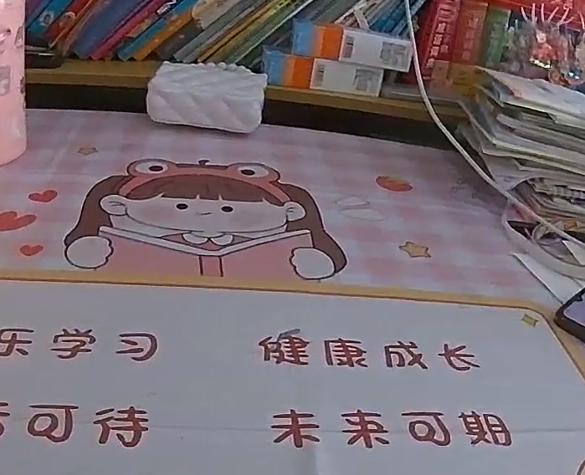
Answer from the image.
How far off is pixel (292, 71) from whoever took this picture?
74.0 cm
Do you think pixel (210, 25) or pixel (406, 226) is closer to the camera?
Pixel (406, 226)
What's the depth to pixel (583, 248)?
54.5 cm
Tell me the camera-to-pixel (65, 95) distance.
72.8 cm
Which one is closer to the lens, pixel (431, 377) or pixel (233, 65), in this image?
Pixel (431, 377)
